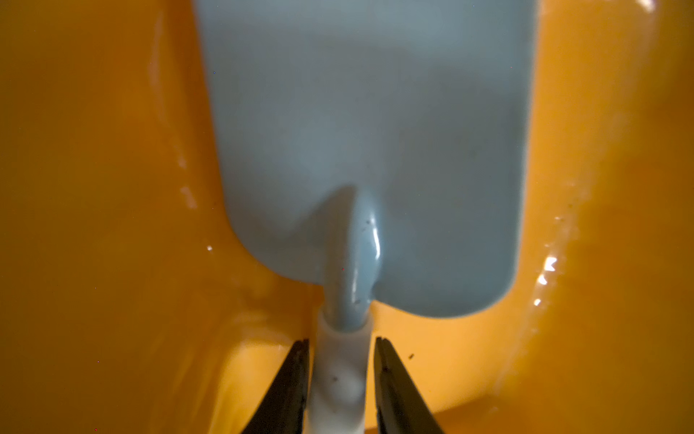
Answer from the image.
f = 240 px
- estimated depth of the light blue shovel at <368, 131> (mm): 63
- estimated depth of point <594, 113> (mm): 78
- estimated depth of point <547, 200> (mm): 92
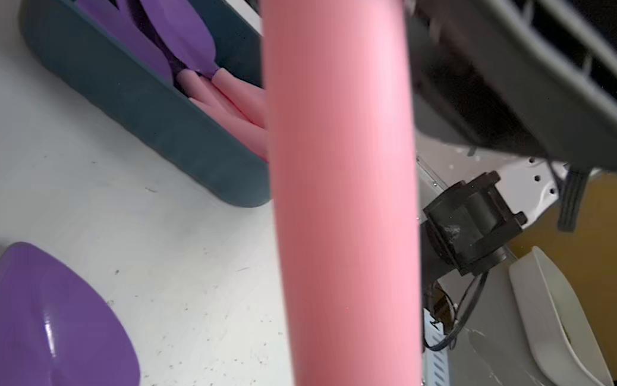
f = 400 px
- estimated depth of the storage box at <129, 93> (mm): 300
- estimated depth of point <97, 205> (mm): 282
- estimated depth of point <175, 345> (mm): 262
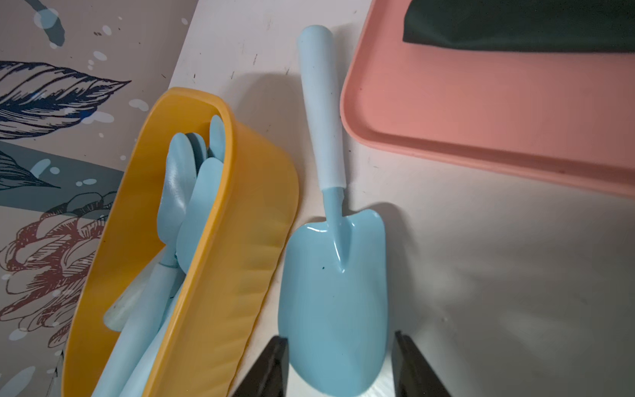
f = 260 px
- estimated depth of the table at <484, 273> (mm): 105
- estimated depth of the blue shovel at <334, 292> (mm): 144
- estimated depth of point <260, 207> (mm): 150
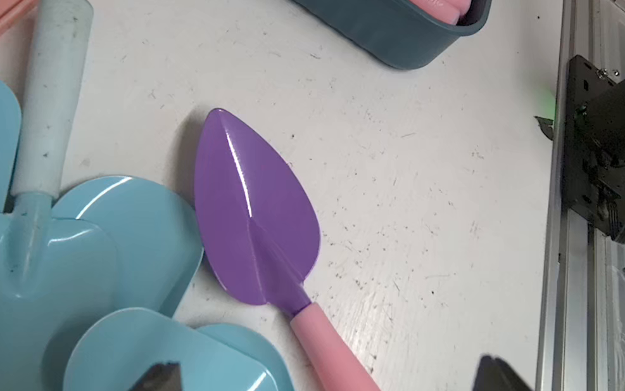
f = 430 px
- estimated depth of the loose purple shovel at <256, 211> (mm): 232
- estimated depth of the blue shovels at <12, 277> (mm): 177
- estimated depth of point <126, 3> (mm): 263
